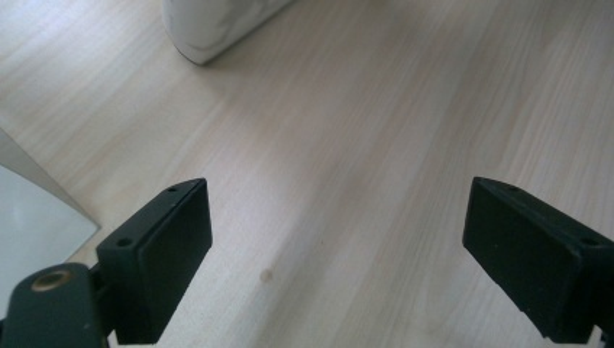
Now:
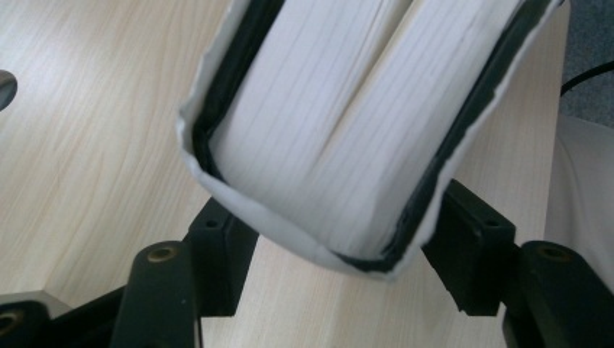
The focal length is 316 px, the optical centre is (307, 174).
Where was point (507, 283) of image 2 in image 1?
on the gripper
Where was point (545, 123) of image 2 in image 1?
out of view
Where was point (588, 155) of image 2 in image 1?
out of view
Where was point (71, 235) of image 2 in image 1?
[22, 40]
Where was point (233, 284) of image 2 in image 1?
on the gripper
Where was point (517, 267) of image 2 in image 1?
on the gripper
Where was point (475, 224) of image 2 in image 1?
on the gripper
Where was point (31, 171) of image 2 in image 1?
out of view
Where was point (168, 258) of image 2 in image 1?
on the gripper
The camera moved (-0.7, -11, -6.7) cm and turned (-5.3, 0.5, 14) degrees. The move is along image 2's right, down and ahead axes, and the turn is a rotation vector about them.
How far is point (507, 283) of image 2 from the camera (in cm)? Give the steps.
Match in image 1: it moves with the camera, so can't triangulate
Depth ~ 7.1 cm
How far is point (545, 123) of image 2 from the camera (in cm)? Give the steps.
Match in image 1: out of view, so can't triangulate
Depth ~ 26.9 cm
